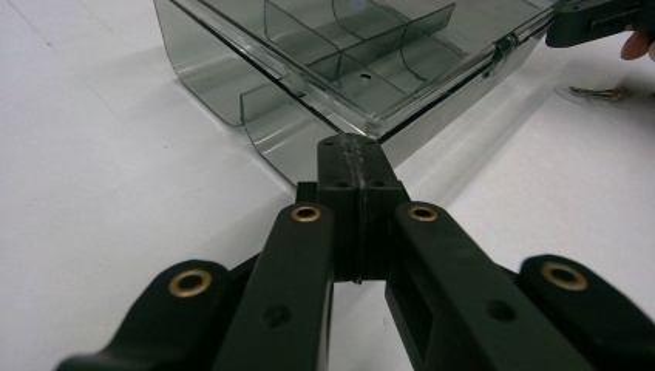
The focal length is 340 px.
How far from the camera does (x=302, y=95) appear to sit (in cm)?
11.1

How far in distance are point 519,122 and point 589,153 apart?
4.3cm

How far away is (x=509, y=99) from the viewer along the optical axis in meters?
0.217

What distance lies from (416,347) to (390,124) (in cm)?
6.0

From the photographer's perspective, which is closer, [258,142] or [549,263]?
[549,263]

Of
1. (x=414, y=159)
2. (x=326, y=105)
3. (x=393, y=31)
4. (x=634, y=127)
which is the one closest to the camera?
(x=326, y=105)

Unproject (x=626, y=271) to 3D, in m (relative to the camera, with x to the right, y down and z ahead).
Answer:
(0.135, 0.039, 0.149)

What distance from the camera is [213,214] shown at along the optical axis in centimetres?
12.8

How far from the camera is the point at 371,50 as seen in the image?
0.601 ft

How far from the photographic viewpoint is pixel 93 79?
160 millimetres

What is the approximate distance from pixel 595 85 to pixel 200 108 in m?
0.281

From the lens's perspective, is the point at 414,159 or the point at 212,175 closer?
the point at 212,175

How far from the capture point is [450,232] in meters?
0.071

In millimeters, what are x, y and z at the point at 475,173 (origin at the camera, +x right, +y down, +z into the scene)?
(75, -6, 169)

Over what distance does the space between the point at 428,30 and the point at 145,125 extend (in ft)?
0.592

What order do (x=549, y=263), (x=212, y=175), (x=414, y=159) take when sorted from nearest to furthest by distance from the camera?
(x=549, y=263) < (x=212, y=175) < (x=414, y=159)

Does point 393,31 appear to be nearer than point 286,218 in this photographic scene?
No

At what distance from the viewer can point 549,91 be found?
0.233 metres

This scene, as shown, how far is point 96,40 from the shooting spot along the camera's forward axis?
0.581 feet

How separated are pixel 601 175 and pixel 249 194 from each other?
0.194 metres

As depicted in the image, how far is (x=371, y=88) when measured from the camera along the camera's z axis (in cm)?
19.0

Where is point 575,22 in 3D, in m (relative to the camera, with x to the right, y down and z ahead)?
(0.144, -0.094, 0.192)

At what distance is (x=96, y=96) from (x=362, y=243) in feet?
0.476
